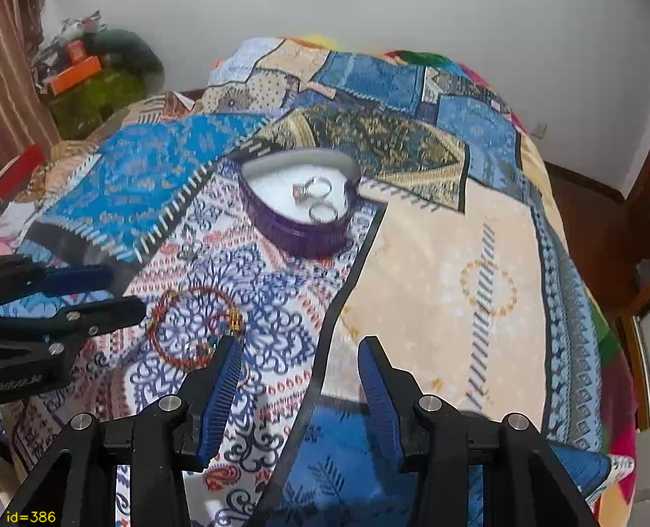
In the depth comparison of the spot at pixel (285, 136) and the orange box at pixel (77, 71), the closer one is the spot at pixel (285, 136).
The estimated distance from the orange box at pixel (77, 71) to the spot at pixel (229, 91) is 1151 mm.
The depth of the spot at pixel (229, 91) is 589 mm.
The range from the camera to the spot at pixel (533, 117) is 1239 mm.
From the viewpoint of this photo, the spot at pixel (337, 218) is 205 mm away.
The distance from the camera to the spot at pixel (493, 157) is 356 mm.
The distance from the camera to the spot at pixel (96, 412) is 118 mm.
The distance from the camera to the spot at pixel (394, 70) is 665 mm.
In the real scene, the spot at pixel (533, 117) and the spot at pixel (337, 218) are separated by 1712 mm, point to point.
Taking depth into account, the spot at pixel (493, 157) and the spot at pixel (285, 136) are 276 mm apart.
